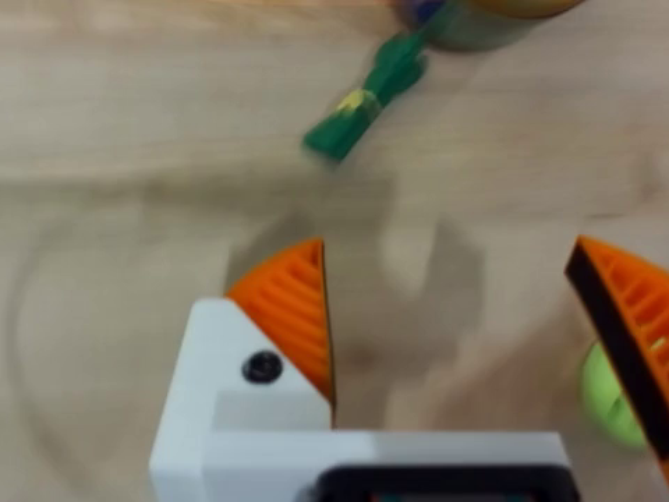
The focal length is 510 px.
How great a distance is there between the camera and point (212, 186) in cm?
34.5

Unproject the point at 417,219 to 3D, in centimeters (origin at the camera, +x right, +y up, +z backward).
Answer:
(6.0, 2.3, -36.7)

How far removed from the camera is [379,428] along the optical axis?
0.359 meters

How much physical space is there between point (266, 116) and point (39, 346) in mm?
213

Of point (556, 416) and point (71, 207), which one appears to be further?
point (556, 416)

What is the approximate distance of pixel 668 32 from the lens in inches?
15.76

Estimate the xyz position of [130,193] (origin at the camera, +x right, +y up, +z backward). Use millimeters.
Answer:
(-136, 39, -336)

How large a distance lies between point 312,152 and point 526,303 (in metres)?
0.192

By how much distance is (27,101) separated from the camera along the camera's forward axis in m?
0.326

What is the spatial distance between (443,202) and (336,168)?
0.082m

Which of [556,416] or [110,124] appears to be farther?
[556,416]

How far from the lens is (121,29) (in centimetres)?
33.6

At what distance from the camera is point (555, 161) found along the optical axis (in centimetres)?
38.4

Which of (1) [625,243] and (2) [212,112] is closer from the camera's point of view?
(2) [212,112]

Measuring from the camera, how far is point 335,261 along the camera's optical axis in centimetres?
35.7

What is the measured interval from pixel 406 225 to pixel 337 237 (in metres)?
0.051

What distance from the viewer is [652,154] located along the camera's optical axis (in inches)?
15.63
